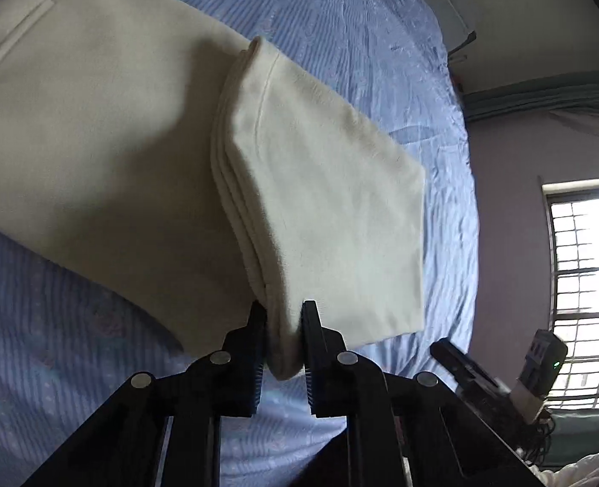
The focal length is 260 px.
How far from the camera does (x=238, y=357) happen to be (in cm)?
7.7

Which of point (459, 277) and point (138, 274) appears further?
point (459, 277)

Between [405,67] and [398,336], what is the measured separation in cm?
53.3

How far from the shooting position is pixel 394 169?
0.30 metres

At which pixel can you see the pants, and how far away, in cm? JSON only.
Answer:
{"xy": [86, 133], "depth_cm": 8.9}

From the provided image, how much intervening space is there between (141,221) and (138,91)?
7.4 cm

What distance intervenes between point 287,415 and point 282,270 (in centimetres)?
16.4

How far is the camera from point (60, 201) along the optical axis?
8.7 cm

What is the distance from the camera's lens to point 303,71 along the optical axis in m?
0.20

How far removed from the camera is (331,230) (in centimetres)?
21.8

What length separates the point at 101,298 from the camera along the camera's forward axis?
0.381 ft

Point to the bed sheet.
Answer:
[351, 18]

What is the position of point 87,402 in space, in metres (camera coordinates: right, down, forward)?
(-0.127, 0.098, 0.097)

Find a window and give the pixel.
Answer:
(585, 286)

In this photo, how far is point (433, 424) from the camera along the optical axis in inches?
1.96

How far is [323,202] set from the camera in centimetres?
21.3

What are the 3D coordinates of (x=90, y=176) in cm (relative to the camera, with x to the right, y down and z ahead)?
(-10.2, -3.3, 9.6)

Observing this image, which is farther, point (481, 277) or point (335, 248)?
point (481, 277)

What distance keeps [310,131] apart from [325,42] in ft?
0.54

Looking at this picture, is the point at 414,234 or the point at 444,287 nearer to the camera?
the point at 414,234
